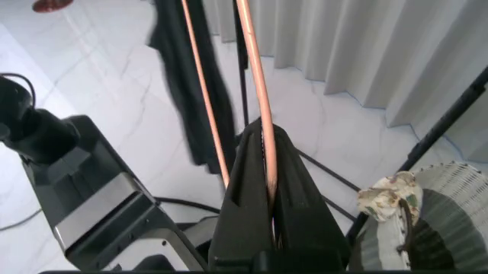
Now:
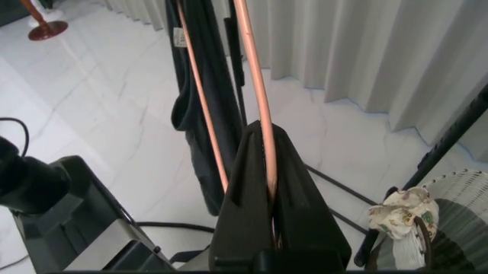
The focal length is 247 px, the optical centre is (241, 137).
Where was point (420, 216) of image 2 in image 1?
[405, 198]
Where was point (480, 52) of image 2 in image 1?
[479, 52]
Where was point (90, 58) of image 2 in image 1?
[94, 34]
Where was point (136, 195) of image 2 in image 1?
[134, 170]
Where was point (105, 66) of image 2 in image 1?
[109, 43]
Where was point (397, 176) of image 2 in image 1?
[389, 169]
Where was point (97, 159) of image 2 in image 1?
hidden
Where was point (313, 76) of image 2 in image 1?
[316, 67]
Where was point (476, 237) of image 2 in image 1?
[456, 226]
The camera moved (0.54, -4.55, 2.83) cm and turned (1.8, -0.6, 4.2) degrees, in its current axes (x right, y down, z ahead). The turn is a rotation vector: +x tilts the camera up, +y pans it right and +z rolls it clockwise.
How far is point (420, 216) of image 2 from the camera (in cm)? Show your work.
Same point in image 1: (405, 198)
Lens distortion: small
With the camera's turn undone = (405, 198) rotated by (-1.8, 0.6, -4.2) degrees = (414, 194)
Disparity in y = 194 - 216 = -22 px
Pixels from centre = 194 - 137 = 57 px
Depth = (focal length * move down - pixels from centre * move ahead) / disparity = (247 * (-4.55) - 57 * 2.83) / (-22) = (-1123.85 - 161.31) / (-22) = -1285.16 / (-22) = 58.4 cm
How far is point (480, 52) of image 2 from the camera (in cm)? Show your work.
Same point in image 1: (479, 52)
Lens distortion: small
With the camera's turn undone = (479, 52) rotated by (-1.8, 0.6, -4.2) degrees = (475, 43)
Disparity in y = 43 - 52 = -9 px, too small to triangulate
Estimated depth ≈ 92.4 cm
